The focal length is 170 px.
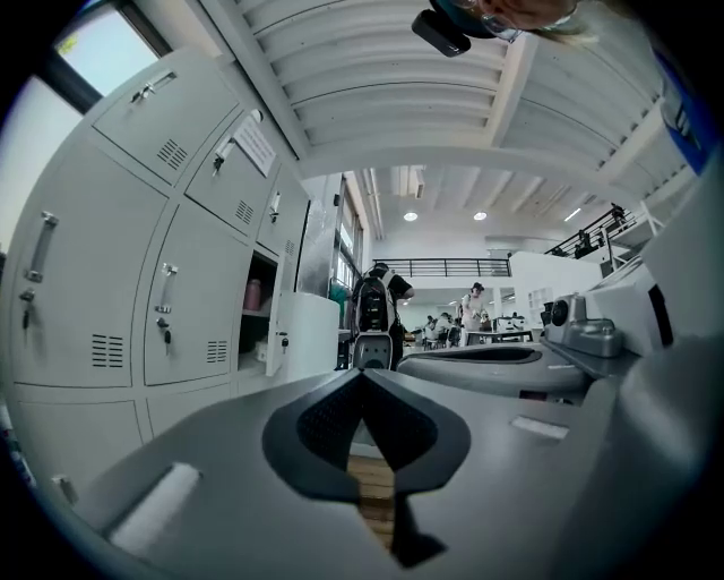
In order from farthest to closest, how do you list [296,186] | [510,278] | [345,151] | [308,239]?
[510,278]
[345,151]
[308,239]
[296,186]

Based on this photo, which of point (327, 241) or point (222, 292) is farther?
point (327, 241)

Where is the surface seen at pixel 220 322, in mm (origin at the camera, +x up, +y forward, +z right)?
(-102, 408, -412)

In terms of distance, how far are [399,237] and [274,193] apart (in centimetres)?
642.4

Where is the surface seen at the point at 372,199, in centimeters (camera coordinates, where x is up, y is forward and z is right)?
(276.7, 506.3, 33.0)

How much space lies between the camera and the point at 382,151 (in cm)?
134.6

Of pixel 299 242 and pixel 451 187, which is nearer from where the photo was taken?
pixel 299 242

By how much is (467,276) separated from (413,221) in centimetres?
299.7

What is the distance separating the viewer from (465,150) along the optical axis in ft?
3.82

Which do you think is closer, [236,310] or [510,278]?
[236,310]

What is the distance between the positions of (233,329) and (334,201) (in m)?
2.65

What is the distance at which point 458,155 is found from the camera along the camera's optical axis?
1.24 m

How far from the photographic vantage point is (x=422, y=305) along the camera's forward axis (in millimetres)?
5927

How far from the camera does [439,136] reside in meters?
1.22

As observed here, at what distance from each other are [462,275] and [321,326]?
6.35 meters

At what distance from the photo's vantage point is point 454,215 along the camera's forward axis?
19.895 ft

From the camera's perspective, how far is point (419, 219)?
247.73 inches

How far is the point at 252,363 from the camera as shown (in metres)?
0.59

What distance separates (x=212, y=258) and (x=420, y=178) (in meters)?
5.31

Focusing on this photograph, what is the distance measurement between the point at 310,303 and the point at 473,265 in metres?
6.79

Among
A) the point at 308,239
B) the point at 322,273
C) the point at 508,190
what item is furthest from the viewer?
the point at 508,190

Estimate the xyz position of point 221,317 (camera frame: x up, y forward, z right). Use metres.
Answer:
(-0.089, 0.413, -0.411)

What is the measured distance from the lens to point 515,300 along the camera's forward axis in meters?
4.95
